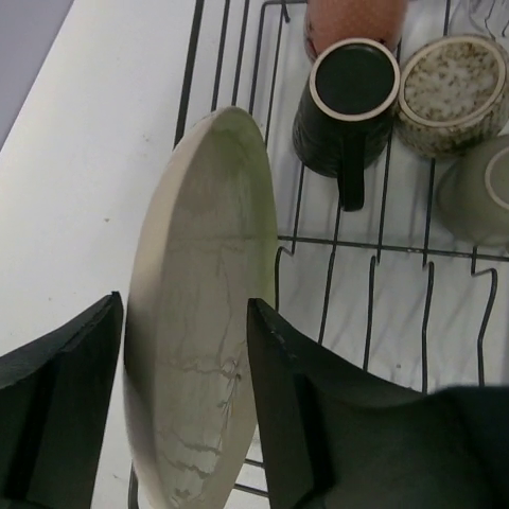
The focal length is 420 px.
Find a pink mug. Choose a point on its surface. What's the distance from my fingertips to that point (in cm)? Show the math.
Where the fingertips would meet: pixel (183, 306), depth ≈ 14.9 cm
Pink mug: pixel (332, 20), depth ≈ 26.2 cm
Forward = object depth - fingertip depth = 26.2 - 14.9 = 11.3 cm
Right of the fingertips ≈ 9.0 cm
Down from the fingertips ≈ -16.8 cm
Straight-line distance = sqrt(forward^2 + right^2 + down^2) = sqrt(11.3^2 + 9.0^2 + (-16.8)^2) = 22.2 cm
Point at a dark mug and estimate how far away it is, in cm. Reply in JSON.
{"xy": [346, 108], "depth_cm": 23.5}
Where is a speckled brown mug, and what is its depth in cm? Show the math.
Position in the image: (457, 80)
Edges: (454, 36), (454, 155)
Size in the image = 155 - 36 = 119 px
Actual size ≈ 7.3 cm
Depth = focal length * actual size / size in the image = 420 * 7.3 / 119 = 25.8 cm
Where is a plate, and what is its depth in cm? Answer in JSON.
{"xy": [212, 169], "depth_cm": 18.4}
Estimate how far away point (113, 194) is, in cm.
38.0
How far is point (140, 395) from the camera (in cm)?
12.3
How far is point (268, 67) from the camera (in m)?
0.351
